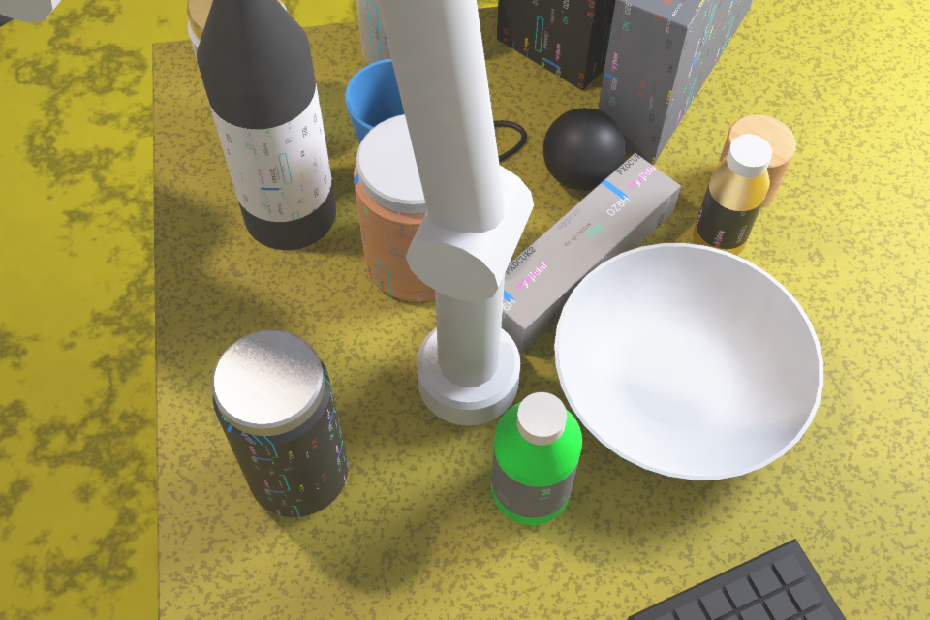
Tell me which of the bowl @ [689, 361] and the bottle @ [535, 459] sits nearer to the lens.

the bottle

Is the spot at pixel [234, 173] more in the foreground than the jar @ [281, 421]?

no

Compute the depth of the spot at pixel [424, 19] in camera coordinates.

18.9 inches

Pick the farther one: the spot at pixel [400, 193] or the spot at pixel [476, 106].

the spot at pixel [400, 193]

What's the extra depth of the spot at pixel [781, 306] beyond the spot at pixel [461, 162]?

9.9 inches

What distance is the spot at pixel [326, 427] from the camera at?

26.7 inches

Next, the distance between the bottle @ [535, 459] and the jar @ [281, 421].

6.3 inches

